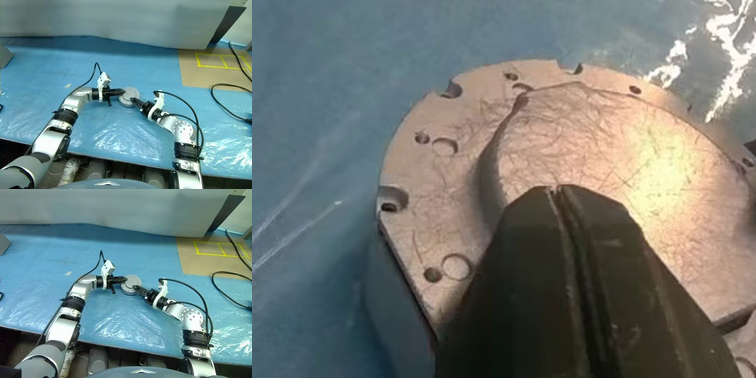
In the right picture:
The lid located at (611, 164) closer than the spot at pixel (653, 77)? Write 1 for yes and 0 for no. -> 1
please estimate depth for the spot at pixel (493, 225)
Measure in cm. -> 10.8 cm.
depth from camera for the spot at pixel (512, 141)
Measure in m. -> 0.121 m.
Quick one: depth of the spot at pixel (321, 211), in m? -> 0.147 m.
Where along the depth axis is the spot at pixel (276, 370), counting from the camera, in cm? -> 12.1 cm.
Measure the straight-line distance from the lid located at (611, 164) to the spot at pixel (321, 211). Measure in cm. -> 7.0 cm.
